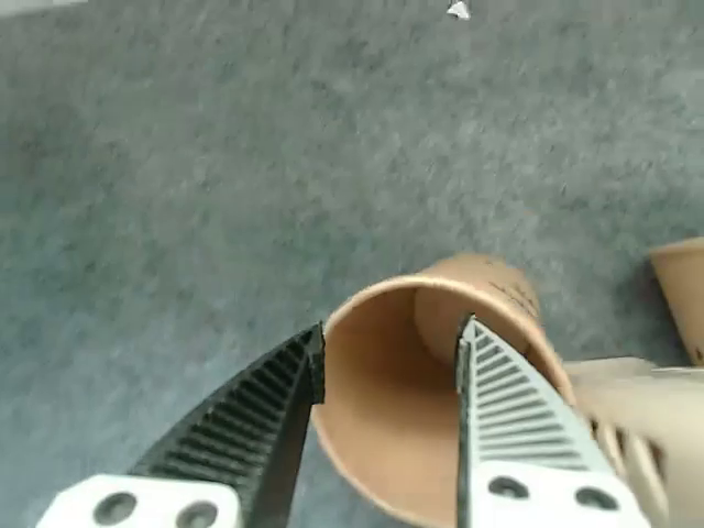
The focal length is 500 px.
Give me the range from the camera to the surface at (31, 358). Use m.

0.24 m

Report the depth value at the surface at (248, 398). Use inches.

4 in

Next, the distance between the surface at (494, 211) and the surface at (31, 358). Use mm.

230 mm

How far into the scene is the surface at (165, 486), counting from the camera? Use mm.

76 mm

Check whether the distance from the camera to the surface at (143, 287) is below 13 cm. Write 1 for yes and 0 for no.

0

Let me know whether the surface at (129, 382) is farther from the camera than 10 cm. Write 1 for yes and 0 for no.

1

